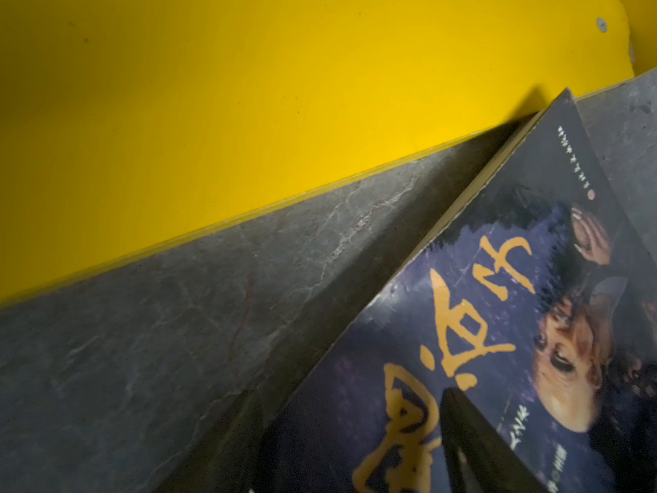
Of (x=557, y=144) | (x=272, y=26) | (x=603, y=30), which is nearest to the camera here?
(x=272, y=26)

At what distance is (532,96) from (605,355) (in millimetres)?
129

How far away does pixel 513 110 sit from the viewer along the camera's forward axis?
5.53 inches

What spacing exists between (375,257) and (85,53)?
11.9 cm

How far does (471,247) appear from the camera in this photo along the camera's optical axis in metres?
0.111

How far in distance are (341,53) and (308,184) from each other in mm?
54

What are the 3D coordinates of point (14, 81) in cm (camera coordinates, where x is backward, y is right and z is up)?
(-8.8, -9.1, 4.5)

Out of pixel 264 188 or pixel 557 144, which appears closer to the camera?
pixel 264 188

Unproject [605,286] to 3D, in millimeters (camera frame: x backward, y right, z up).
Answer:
(-138, 145, -19)

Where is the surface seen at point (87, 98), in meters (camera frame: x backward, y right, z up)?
(-0.092, -0.074, 0.043)

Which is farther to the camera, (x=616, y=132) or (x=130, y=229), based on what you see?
(x=616, y=132)

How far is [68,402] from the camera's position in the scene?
95mm

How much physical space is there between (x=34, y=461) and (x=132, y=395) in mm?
28

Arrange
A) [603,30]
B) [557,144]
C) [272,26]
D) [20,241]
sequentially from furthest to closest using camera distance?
[603,30], [557,144], [272,26], [20,241]

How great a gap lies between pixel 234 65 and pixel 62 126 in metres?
0.055

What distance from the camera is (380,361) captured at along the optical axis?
0.093m

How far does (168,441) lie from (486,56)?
0.206 metres

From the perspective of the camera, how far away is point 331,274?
0.393 feet

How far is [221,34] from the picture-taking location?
0.104 metres

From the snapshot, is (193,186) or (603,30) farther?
(603,30)

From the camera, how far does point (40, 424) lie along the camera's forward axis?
9.3cm

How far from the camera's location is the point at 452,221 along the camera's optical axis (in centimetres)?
10.9

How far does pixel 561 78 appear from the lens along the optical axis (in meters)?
0.152
